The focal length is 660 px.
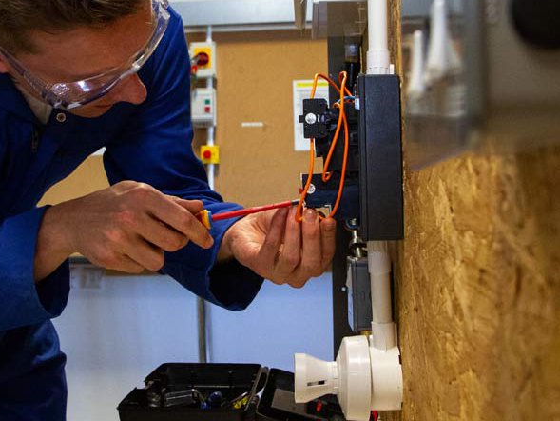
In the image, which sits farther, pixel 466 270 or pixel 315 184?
pixel 315 184

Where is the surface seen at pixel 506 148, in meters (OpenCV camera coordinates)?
(0.14, -0.04, 0.43)

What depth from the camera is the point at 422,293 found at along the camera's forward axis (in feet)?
2.98

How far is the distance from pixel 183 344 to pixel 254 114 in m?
1.06

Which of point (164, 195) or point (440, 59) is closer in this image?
point (440, 59)

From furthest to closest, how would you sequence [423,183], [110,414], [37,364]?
[110,414] > [37,364] > [423,183]

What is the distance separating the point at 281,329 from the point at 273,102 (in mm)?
991

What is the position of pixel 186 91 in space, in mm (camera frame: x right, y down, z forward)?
(-194, -246, 1359)

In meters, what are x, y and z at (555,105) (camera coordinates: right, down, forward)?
(0.14, -0.05, 0.35)

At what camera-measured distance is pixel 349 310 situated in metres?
1.37

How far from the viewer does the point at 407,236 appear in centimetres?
102

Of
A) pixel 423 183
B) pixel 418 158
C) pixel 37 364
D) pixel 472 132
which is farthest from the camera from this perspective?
pixel 37 364

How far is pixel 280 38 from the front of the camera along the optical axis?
2.85 metres

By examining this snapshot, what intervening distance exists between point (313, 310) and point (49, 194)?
1.26 meters

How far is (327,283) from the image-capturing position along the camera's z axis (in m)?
2.94

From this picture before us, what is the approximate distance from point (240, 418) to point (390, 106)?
1.72 feet

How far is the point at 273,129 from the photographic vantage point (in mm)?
2860

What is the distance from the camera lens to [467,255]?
26.4 inches

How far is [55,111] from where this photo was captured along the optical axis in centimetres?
114

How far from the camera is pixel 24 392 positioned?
1.24m

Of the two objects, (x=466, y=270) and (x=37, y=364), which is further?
(x=37, y=364)

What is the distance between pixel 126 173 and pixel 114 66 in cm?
43

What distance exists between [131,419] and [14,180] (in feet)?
1.60
